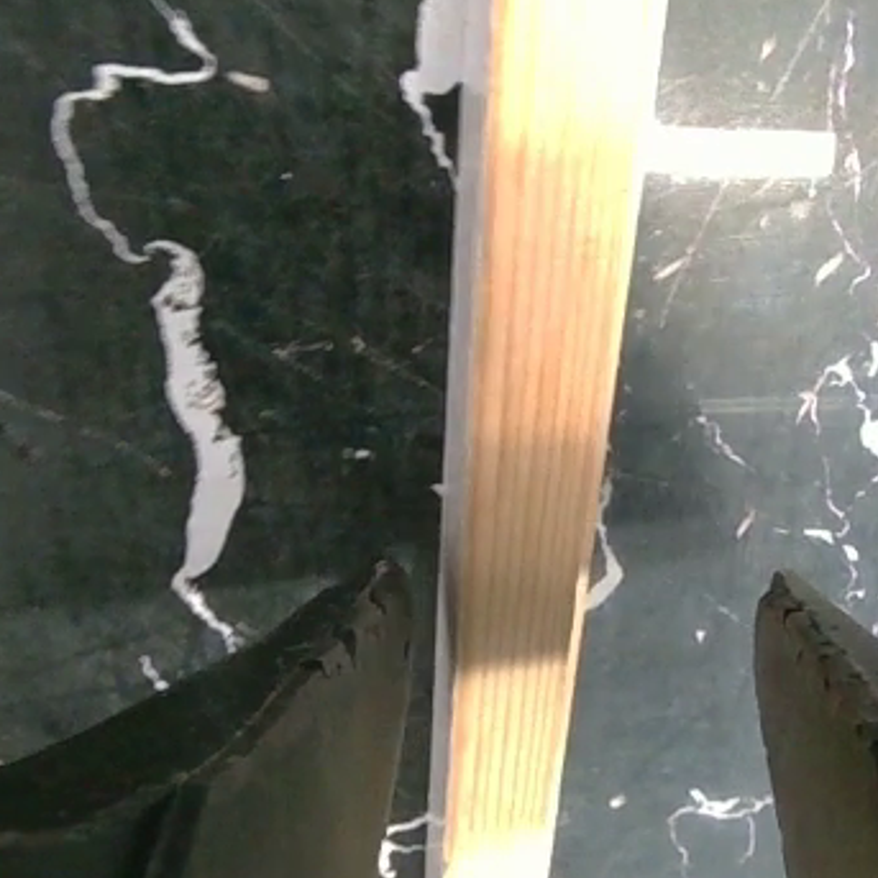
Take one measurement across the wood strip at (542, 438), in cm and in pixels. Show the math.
Actual size ≈ 1.9 cm
Endpoints: (449, 425), (606, 447)
Size in the image = √((606 − 449)² + (447 − 425)²) = 159 px
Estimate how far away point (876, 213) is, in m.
0.14
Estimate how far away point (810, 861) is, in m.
0.12
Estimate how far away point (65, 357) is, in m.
0.13
